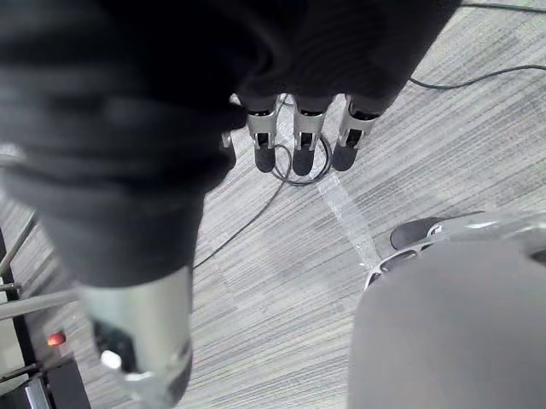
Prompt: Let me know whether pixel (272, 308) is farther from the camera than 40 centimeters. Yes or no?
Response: Yes.

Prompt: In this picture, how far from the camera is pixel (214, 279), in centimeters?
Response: The camera is 75.6 centimeters from pixel (214, 279).

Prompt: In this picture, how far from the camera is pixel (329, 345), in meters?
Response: About 0.626 meters.

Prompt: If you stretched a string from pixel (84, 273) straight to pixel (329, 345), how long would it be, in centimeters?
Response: roughly 67.0 centimeters

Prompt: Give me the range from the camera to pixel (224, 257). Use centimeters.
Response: The camera is 73.6 centimeters from pixel (224, 257).

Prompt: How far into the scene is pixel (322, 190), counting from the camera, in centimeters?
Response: The camera is 61.0 centimeters from pixel (322, 190).

